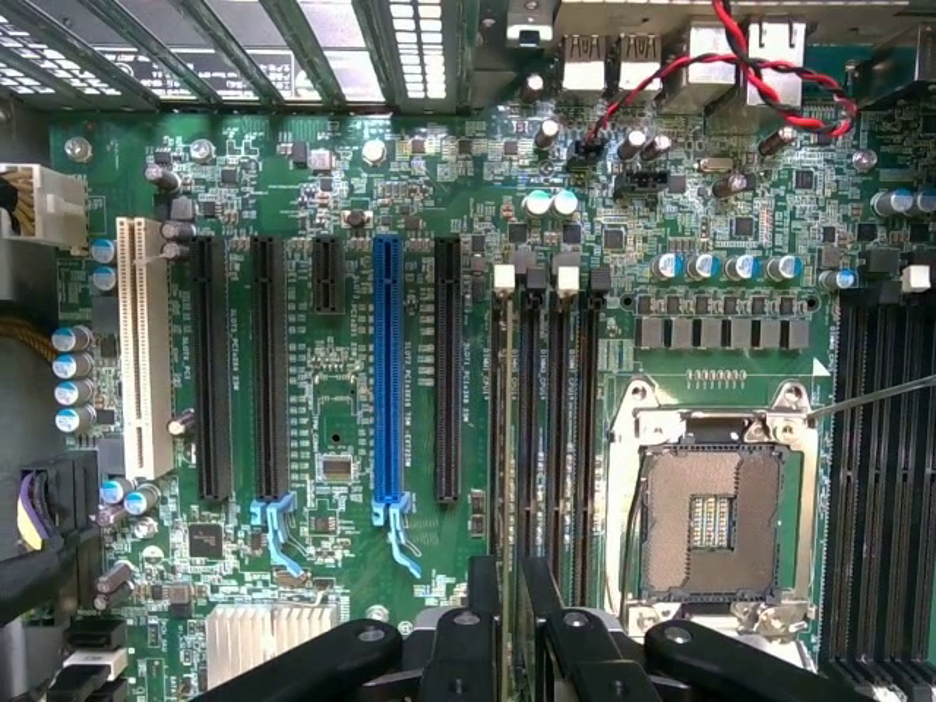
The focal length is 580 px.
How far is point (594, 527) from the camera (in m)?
0.209
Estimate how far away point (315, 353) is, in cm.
20.4
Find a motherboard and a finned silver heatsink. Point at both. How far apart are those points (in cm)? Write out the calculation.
Motherboard: pixel (385, 335), depth ≈ 19.7 cm
Finned silver heatsink: pixel (244, 635), depth ≈ 20.4 cm
Gap across the image ≈ 11.9 cm
Depth gap = 20.4 - 19.7 = 0.7 cm
Straight-line distance = √(gap across the image² + depth gap²) = √(11.9² + 0.7²) = 11.9 cm
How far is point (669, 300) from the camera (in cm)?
20.4
